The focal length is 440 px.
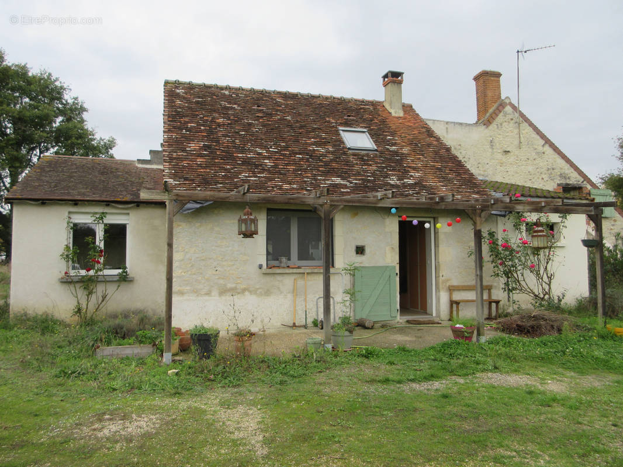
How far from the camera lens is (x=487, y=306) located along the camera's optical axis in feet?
34.4

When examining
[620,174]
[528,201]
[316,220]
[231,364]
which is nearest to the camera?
[231,364]

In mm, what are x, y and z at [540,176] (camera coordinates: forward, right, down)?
(14992, 7739, -1927)

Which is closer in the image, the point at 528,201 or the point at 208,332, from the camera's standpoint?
the point at 208,332

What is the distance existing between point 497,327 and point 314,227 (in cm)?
429

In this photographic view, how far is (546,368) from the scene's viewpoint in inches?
250

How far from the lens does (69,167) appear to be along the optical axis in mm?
11562

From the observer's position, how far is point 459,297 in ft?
33.9

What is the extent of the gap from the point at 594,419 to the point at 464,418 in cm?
133

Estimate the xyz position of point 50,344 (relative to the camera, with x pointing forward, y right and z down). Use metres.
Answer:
(7.25, -4.27, 1.81)

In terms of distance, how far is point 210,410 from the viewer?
4680mm

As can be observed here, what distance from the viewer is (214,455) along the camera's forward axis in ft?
12.0

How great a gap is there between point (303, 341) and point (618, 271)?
10666 millimetres

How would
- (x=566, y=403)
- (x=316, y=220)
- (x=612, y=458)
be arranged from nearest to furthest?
(x=612, y=458) → (x=566, y=403) → (x=316, y=220)

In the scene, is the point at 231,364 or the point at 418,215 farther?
the point at 418,215

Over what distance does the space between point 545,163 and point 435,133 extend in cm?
524

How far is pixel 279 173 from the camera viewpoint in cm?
933

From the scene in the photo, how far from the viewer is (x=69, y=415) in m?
4.55

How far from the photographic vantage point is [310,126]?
11328mm

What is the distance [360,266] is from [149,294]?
15.9ft

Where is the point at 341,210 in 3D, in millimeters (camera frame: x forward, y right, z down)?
(9742, 649, -507)

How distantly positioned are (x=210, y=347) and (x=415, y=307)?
6.62 m

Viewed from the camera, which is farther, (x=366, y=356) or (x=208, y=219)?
(x=208, y=219)
